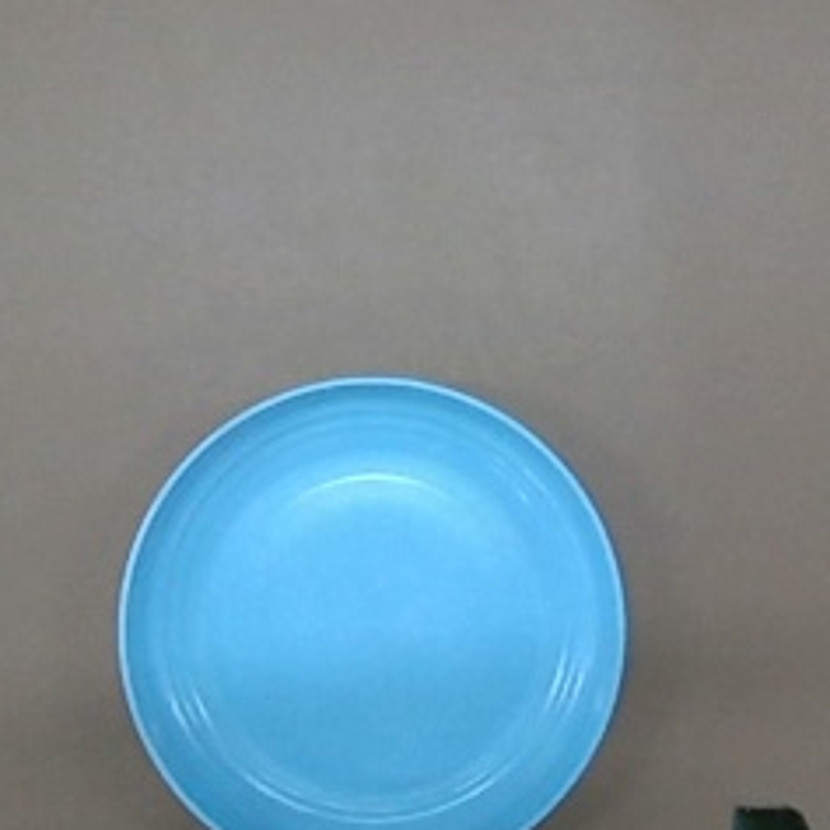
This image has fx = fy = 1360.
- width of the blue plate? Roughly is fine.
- ~8 inches.
